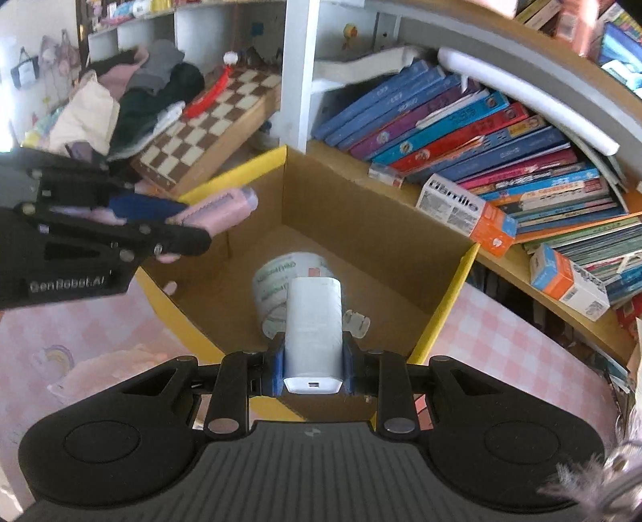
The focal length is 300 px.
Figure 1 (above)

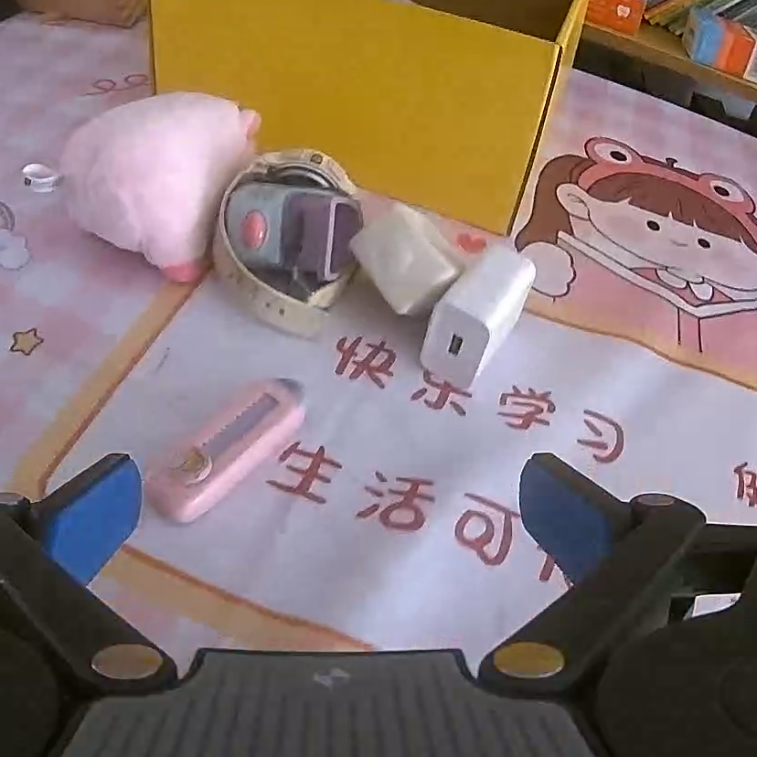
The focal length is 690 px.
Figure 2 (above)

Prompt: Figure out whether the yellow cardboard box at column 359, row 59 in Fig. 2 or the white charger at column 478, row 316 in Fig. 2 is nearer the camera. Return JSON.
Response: {"value": "white charger"}

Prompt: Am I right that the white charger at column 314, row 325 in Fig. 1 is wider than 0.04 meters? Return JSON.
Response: {"value": false}

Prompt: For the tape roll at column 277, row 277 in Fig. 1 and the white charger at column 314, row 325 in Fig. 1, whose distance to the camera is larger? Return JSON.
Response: {"value": "tape roll"}

